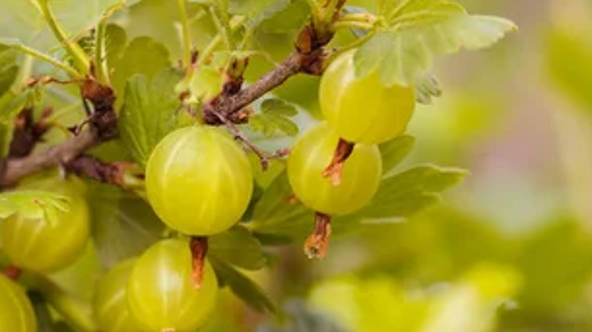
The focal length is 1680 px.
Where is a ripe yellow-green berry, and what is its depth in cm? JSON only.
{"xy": [198, 181], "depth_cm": 23.5}
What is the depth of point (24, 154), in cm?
27.1
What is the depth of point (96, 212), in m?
0.28
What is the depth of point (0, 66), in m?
0.27
